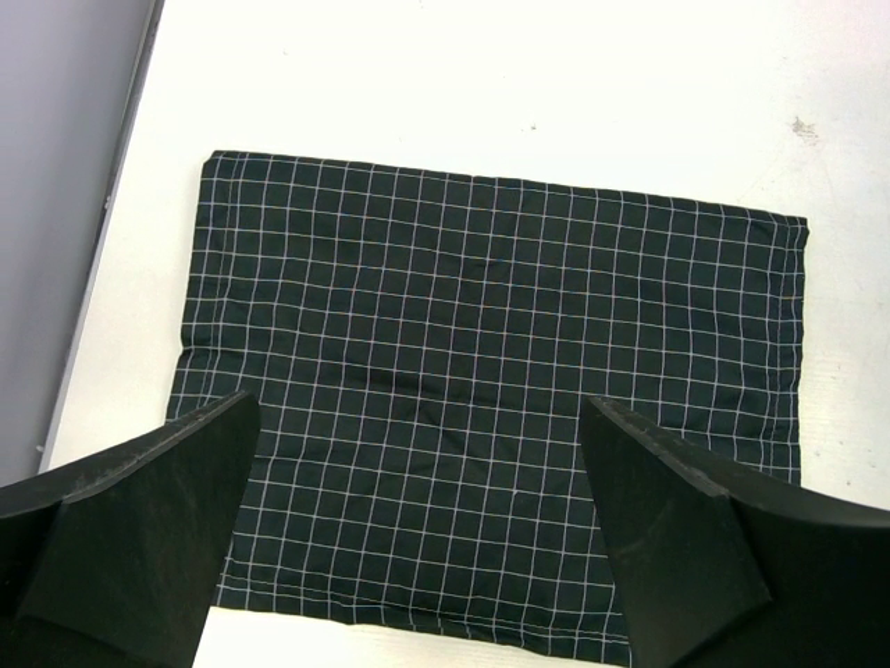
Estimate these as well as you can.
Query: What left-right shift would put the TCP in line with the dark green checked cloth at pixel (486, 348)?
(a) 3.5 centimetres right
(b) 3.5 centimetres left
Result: a
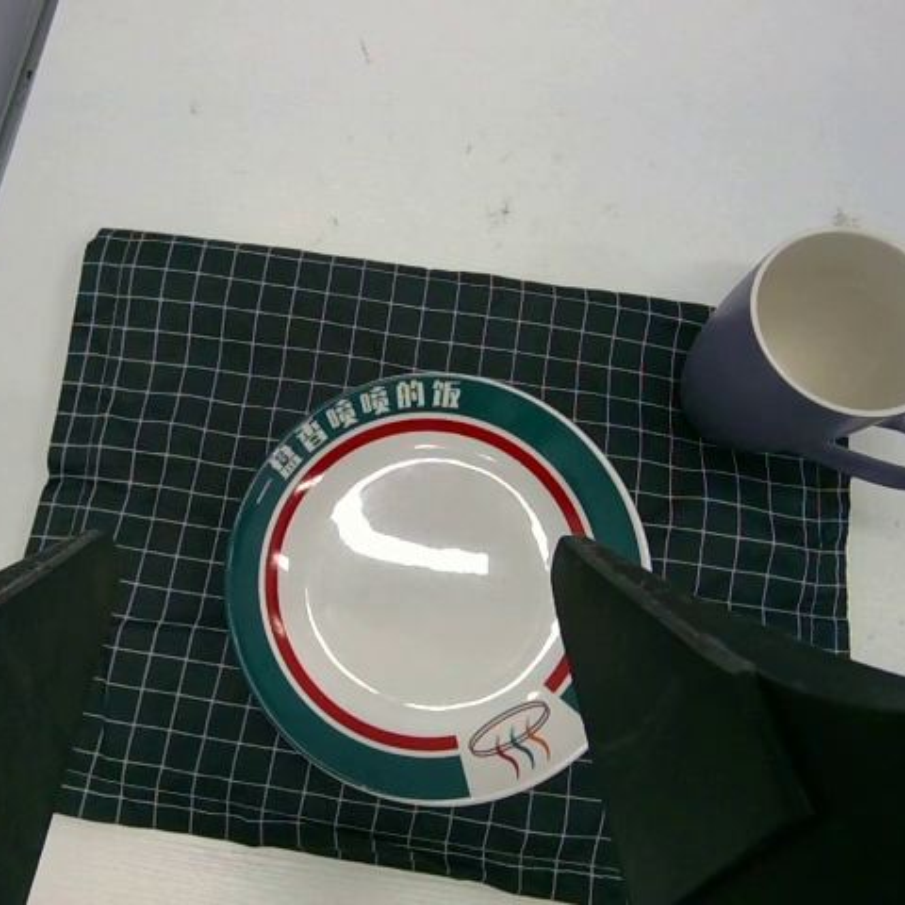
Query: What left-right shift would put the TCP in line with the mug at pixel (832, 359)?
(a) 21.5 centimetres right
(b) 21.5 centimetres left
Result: a
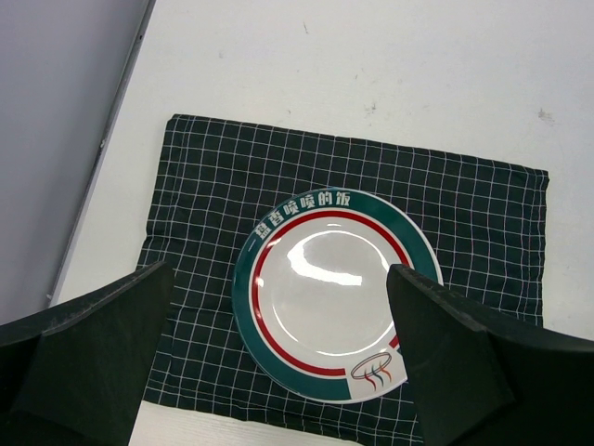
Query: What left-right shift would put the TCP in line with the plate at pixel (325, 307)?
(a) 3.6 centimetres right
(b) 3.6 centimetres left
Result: a
